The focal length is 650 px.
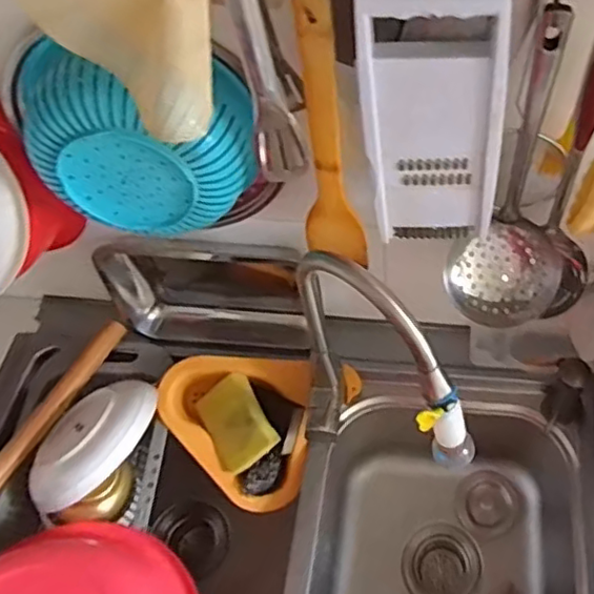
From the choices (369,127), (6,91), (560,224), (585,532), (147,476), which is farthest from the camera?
(147,476)

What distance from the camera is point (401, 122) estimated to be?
51.1cm

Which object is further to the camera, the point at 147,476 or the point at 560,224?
the point at 147,476

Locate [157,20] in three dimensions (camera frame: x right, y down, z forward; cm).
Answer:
(-8.2, -17.0, 42.1)

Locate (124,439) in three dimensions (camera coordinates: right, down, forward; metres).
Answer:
(-0.198, 0.172, 0.839)

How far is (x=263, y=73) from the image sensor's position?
44.4 centimetres

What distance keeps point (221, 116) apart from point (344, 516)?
651 millimetres

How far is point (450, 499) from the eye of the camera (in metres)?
1.003

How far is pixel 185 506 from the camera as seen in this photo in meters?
1.085

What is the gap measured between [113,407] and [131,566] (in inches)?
7.80

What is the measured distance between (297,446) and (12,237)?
1.382 ft

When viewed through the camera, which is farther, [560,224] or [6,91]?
[6,91]

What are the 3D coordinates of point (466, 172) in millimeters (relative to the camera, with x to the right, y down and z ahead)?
(149, -108, 548)

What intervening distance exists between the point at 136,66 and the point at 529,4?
27.3 cm

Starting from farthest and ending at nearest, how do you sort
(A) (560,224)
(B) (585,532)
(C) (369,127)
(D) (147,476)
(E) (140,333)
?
(E) (140,333)
(D) (147,476)
(B) (585,532)
(A) (560,224)
(C) (369,127)

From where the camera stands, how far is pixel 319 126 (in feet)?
1.718

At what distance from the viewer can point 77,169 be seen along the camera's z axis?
0.626m

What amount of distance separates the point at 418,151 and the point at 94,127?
269 millimetres

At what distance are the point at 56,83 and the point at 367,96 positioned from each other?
264 mm

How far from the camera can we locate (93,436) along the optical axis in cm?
84.5

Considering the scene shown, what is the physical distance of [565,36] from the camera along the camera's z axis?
42.2 cm

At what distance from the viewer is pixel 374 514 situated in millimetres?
1014
